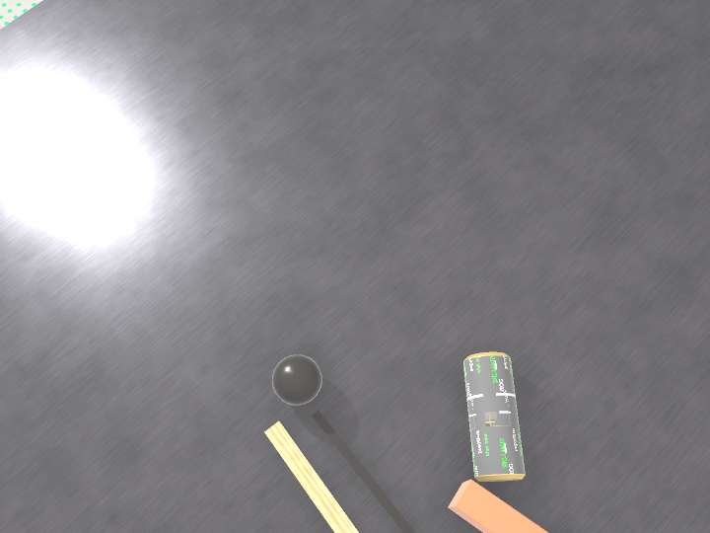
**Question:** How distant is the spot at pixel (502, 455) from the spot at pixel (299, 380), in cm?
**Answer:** 22.9 centimetres.

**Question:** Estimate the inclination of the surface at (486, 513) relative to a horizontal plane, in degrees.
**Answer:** 0 degrees.

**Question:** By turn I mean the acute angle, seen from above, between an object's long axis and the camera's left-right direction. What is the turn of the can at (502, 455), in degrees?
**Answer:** 88 degrees.

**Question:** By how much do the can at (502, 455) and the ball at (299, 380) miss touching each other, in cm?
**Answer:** 16.2 centimetres.

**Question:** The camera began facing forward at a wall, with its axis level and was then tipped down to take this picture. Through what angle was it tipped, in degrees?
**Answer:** 69 degrees.

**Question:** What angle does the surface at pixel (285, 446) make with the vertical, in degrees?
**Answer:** 90 degrees.

